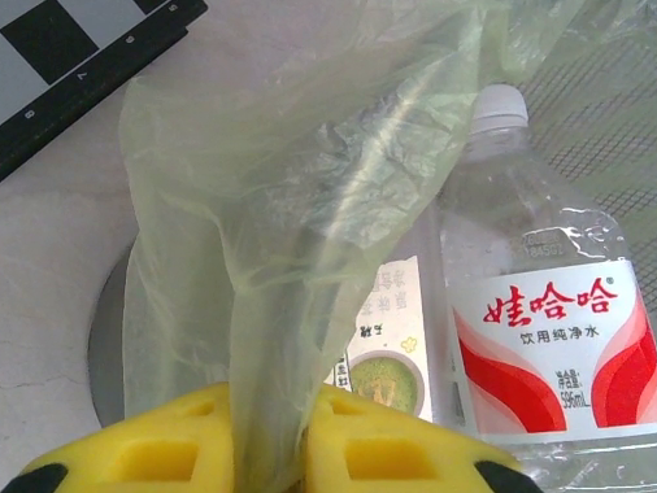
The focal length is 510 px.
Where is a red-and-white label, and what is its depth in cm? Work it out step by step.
Position in the image: (558, 361)
Opposite edges: (457, 371), (655, 343)
Size in pixels = √((655 - 457)² + (371 - 343)²) = 200 px
Real size ≈ 5.6 cm
Depth = focal length · real size / size in pixels = 510 · 5.6 / 200 = 14.3 cm
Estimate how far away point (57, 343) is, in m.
0.319
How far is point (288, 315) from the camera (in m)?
0.080
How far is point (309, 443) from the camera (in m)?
0.068
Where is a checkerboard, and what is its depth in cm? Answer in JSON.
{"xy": [4, 14], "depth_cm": 28.7}
